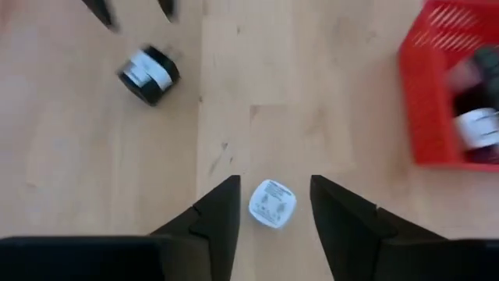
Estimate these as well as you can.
Query: Which of the black roll at (x=149, y=75) or the small white-and-blue plug at (x=272, y=204) would a right-to-left scan of the image pass over first?
Result: The small white-and-blue plug.
Query: After mirroring the image horizontally, which of the two has the larger x coordinate, the black roll at (x=149, y=75) or the small white-and-blue plug at (x=272, y=204)?
Result: The black roll.
